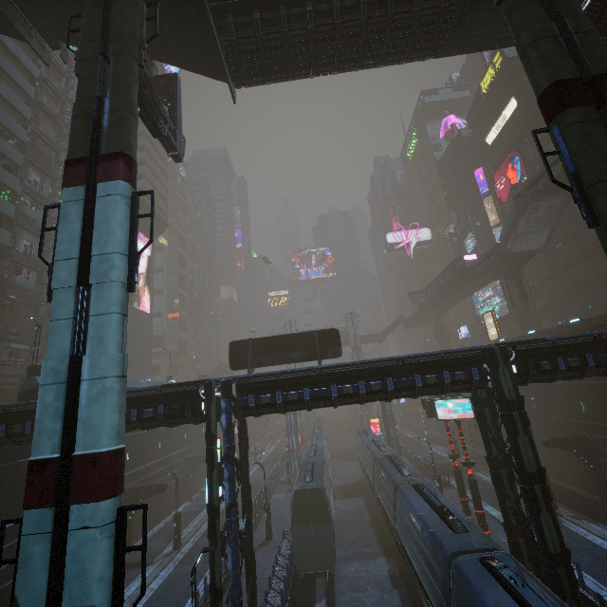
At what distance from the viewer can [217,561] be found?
12984 millimetres

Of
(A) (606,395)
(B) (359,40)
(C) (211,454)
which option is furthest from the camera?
(A) (606,395)

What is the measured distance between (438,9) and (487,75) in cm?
4552

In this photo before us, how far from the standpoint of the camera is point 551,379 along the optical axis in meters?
14.7

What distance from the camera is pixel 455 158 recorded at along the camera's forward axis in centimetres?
6272

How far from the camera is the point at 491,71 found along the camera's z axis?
46750mm

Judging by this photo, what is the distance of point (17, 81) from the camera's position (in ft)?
104

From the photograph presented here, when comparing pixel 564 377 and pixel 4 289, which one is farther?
pixel 4 289

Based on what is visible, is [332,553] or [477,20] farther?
[332,553]

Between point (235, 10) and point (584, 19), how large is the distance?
14.3 m

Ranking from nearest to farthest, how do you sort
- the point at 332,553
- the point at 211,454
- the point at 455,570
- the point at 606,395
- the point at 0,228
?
the point at 455,570, the point at 211,454, the point at 332,553, the point at 606,395, the point at 0,228

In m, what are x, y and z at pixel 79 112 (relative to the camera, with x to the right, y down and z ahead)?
(-7.78, -6.63, 10.52)

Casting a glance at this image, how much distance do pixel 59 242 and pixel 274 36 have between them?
14188mm

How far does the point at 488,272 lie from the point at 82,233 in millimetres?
44096

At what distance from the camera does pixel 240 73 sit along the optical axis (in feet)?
53.9

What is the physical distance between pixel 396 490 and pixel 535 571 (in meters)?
7.07

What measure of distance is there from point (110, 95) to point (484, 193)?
58970 mm

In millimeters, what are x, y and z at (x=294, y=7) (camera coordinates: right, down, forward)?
(-442, -14534, 14883)

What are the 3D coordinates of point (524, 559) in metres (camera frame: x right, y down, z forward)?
(10.66, 12.30, 14.61)

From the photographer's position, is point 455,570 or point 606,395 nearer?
point 455,570

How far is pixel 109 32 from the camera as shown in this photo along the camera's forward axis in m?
11.6

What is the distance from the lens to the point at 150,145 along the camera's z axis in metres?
56.8

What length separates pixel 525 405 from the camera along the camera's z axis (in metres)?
32.8
